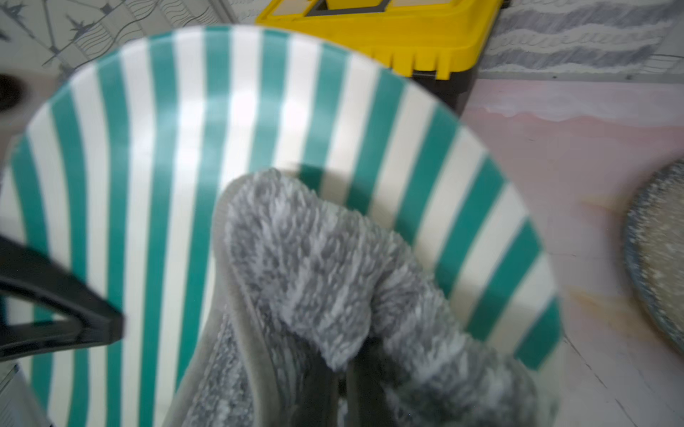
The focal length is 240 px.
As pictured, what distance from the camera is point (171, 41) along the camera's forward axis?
77 mm

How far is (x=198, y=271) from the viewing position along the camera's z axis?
0.330ft

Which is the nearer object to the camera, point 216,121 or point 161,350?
point 216,121

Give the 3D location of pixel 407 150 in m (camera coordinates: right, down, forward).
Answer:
(0.022, -0.017, 0.077)

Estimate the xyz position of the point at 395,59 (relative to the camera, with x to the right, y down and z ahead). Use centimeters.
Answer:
(6.9, -16.9, 29.2)

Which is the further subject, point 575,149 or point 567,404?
point 575,149

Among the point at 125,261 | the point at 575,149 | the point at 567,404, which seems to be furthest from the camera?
the point at 575,149

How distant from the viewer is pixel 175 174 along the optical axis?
94 mm

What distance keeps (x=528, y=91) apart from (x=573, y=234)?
0.235 m

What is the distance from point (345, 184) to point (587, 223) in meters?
0.348

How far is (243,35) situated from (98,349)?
152 millimetres

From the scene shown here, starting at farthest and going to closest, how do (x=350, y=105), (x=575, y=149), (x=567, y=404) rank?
(x=575, y=149)
(x=567, y=404)
(x=350, y=105)

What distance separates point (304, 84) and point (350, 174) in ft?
0.101

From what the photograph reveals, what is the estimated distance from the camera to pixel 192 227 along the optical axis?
0.096 metres

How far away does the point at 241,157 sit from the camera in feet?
0.290

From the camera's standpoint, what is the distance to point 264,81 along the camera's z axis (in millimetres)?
80

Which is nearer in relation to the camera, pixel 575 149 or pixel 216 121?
pixel 216 121

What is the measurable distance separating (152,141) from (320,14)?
0.343m

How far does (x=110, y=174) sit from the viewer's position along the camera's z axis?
0.096 m

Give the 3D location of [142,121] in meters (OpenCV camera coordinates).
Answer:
(-0.073, -0.030, 0.089)

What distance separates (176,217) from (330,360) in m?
0.078

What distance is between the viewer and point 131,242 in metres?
0.102

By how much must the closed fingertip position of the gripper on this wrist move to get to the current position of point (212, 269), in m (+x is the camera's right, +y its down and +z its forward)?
(-0.054, -0.027, 0.005)

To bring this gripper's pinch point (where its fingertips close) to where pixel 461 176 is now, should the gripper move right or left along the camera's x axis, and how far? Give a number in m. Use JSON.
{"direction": "right", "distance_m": 0.038}

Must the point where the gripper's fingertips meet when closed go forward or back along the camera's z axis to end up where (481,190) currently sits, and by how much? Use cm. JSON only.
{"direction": "back", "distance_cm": 1.9}

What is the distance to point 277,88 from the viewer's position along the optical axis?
0.261ft

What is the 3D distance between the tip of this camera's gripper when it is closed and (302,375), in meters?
0.025
